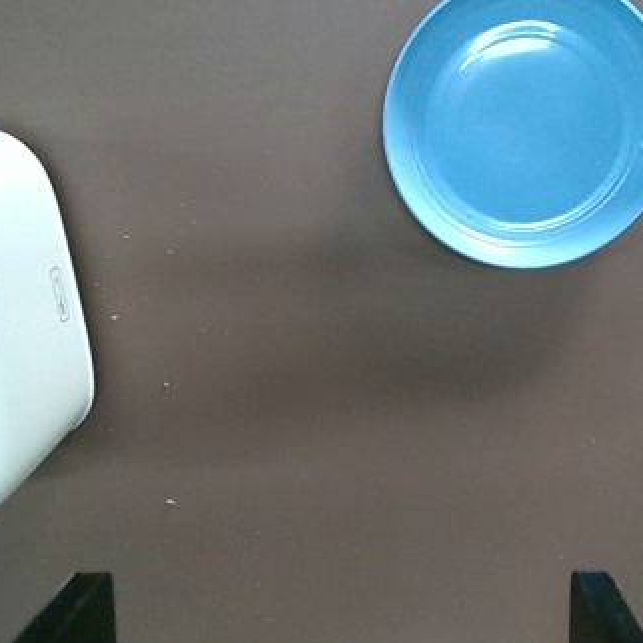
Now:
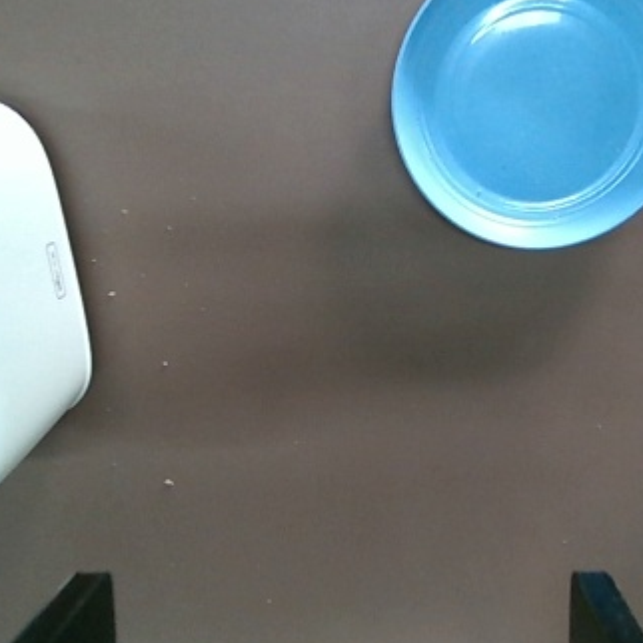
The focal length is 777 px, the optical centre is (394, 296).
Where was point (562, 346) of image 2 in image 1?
[554, 363]
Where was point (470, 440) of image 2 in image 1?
[466, 457]
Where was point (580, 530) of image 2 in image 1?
[576, 545]
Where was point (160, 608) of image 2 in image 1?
[162, 627]
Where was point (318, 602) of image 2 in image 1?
[318, 620]
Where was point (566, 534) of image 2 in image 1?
[563, 550]
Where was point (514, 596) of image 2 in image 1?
[512, 612]
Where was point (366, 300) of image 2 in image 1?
[362, 320]
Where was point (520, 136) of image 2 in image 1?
[508, 159]
